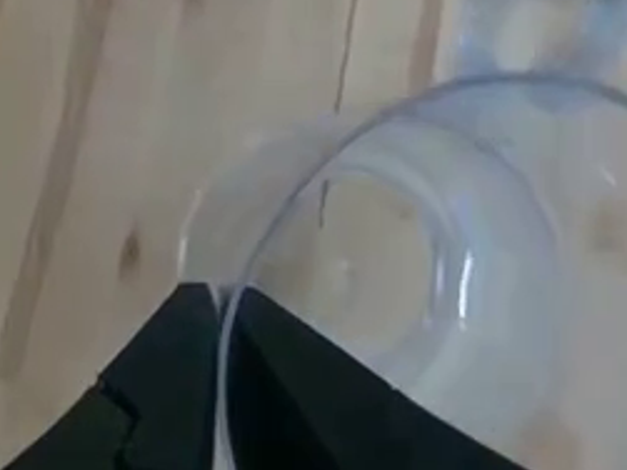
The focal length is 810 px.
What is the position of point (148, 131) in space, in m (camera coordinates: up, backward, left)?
(0.050, -0.382, 0.080)

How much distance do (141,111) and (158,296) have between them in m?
0.091

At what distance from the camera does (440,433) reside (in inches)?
2.79

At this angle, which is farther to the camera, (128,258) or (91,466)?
(128,258)

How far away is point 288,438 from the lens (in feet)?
0.245

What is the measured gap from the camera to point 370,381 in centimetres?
8.0

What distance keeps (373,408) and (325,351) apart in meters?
0.013

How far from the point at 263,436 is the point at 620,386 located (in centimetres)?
35.9

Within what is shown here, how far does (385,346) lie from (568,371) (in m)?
0.086

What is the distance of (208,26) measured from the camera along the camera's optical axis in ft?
1.321

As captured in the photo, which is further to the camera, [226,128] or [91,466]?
[226,128]

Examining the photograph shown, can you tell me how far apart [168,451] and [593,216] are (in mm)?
383

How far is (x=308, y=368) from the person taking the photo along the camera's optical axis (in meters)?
0.081

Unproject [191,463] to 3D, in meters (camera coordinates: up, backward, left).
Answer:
(-0.017, -0.062, 0.009)

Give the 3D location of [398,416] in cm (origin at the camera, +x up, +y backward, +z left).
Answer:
(-1.5, -7.3, -0.7)

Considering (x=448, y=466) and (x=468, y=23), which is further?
(x=468, y=23)

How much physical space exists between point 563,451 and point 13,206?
0.270m

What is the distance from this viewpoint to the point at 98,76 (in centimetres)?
38.3

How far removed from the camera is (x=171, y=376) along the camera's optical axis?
77 mm

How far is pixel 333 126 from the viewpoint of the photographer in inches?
15.96

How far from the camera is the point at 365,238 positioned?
38.8 centimetres
